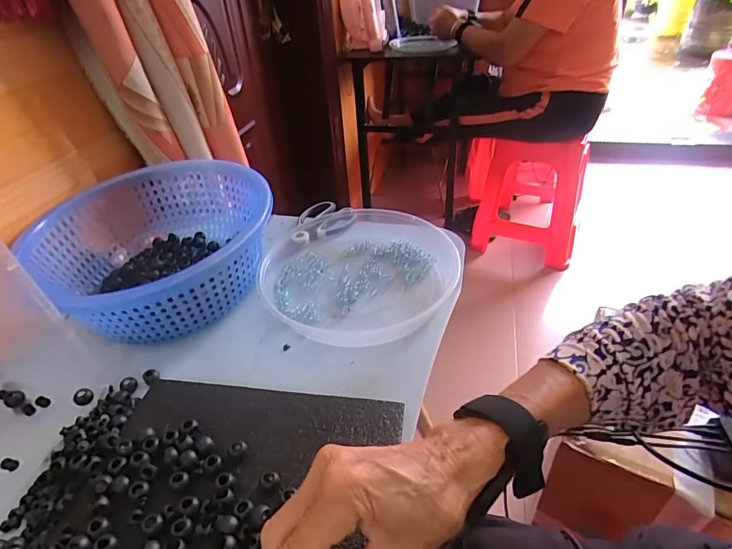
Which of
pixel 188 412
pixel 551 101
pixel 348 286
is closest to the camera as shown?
pixel 188 412

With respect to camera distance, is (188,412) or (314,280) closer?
(188,412)

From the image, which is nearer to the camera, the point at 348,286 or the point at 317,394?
the point at 317,394

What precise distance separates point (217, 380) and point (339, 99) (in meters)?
1.60

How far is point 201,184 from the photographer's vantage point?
59.3cm

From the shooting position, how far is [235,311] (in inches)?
19.11

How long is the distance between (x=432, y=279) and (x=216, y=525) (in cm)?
33.3

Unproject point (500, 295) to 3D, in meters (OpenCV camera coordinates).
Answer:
(0.529, 0.083, 1.660)

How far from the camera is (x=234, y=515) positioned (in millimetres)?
299

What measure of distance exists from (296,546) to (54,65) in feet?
1.95

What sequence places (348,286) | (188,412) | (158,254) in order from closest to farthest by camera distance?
(188,412) < (348,286) < (158,254)

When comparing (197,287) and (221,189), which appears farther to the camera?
(221,189)

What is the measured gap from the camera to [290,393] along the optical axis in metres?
0.40

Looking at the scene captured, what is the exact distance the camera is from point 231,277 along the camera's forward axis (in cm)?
45.5

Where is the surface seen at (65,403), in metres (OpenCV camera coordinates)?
(-0.280, 0.120, 0.389)

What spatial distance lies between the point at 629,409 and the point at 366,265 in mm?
320

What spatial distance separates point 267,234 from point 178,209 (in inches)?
5.21

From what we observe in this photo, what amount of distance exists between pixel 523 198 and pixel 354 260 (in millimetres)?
1894

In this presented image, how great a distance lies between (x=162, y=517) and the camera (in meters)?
0.30

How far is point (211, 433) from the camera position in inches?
14.36

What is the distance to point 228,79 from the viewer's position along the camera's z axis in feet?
3.98

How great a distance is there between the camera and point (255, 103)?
1.40 metres

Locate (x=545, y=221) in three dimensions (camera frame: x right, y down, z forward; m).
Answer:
(0.957, -0.281, 2.264)
